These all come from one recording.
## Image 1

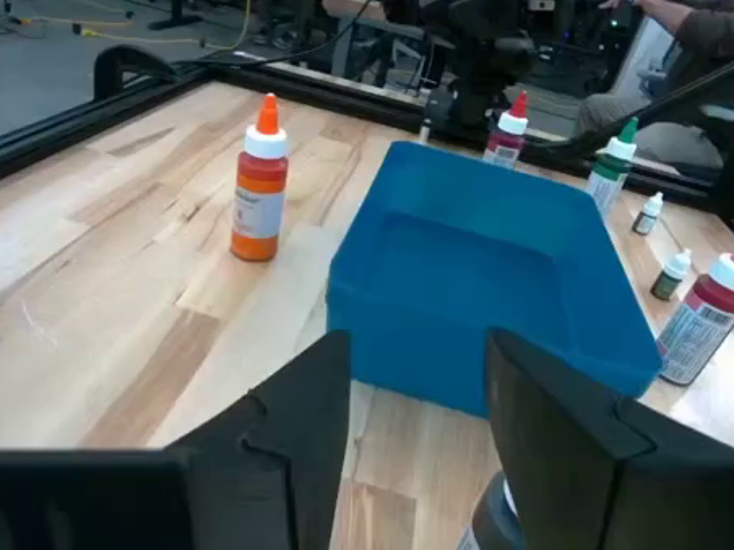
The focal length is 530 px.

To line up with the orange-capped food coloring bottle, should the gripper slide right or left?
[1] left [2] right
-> 1
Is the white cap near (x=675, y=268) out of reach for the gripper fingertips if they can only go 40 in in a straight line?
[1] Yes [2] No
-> 2
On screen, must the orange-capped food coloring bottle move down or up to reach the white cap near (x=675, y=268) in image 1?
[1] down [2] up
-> 1
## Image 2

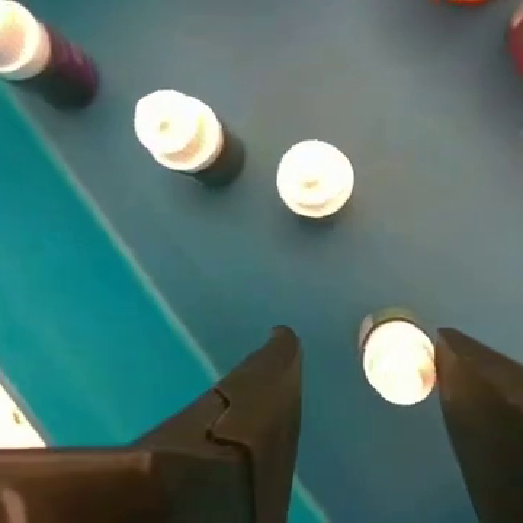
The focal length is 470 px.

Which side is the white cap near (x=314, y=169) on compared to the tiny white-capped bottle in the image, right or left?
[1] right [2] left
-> 1
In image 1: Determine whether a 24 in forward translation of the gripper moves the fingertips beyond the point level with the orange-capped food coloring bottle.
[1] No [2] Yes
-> 2
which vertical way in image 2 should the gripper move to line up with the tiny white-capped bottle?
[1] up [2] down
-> 1
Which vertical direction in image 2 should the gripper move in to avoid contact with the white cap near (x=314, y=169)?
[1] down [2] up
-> 1
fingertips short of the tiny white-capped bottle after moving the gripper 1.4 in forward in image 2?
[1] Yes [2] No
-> 2
